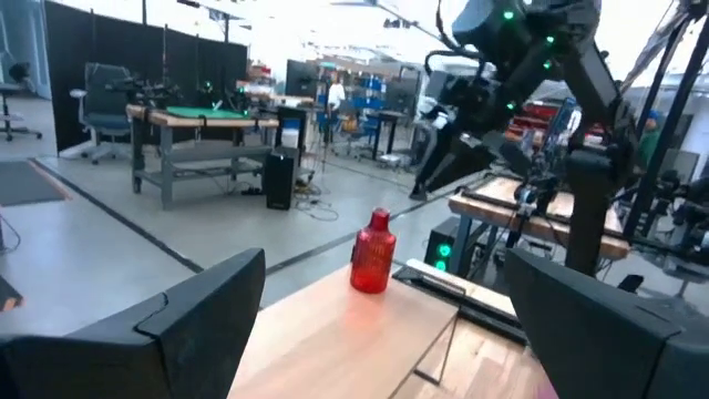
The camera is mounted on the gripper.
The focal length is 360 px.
**Question:** Estimate the distance from the camera to the shelf at column 345, row 331. In m, please. Number only.
**Answer:** 0.45

**Question:** Estimate the distance from the camera to pixel column 243, row 29. In m, please. Number only.
**Answer:** 5.07

**Question:** Estimate the distance from the camera to pixel column 561, row 321. In m, please. Number only.
**Answer:** 0.08

**Question:** Estimate the distance from the camera to the red vase at column 372, row 254. In m, please. Number only.
**Answer:** 0.53

**Question:** Estimate the distance from the camera to pixel column 399, row 195. In m, please. Number only.
**Answer:** 4.78

